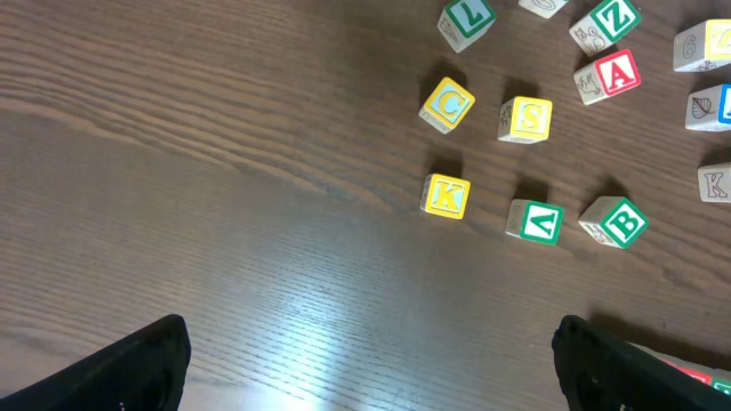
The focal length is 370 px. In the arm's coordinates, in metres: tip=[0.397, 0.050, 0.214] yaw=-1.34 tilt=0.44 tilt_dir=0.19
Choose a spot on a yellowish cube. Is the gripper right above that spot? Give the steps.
Yellowish cube: at (446, 194)
Spot straight below the gripper: (362, 240)
Error right in the image: about 0.063 m
Error up in the image: about 0.041 m
Image right, in the arm's axes = (cos(yaw), sin(yaw)) = (cos(-1.34), sin(-1.34)) = (0.229, -0.973)
Image up, in the arm's axes = (-sin(yaw), cos(yaw)) = (0.973, 0.229)
Move = error right * image right + error up * image up = 0.063 * (0.229, -0.973) + 0.041 * (0.973, 0.229) = (0.054, -0.052) m
New position = tip + move = (0.397, 0.050) + (0.054, -0.052) = (0.451, -0.002) m
Distance to move = sqrt(0.054^2 + (-0.052)^2) = 0.075 m
Lined up (within 0.02 m)? 0.075 >= 0.02, so no
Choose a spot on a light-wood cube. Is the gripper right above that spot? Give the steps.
Light-wood cube: at (615, 223)
Spot straight below the gripper: (362, 240)
Error right in the image: about 0.197 m
Error up in the image: about 0.020 m
Image right, in the arm's axes = (cos(yaw), sin(yaw)) = (cos(-1.34), sin(-1.34)) = (0.229, -0.973)
Image up, in the arm's axes = (-sin(yaw), cos(yaw)) = (0.973, 0.229)
Move = error right * image right + error up * image up = 0.197 * (0.229, -0.973) + 0.020 * (0.973, 0.229) = (0.065, -0.187) m
New position = tip + move = (0.397, 0.050) + (0.065, -0.187) = (0.462, -0.137) m
Distance to move = sqrt(0.065^2 + (-0.187)^2) = 0.198 m
Lined up (within 0.02 m)? 0.198 >= 0.02, so no
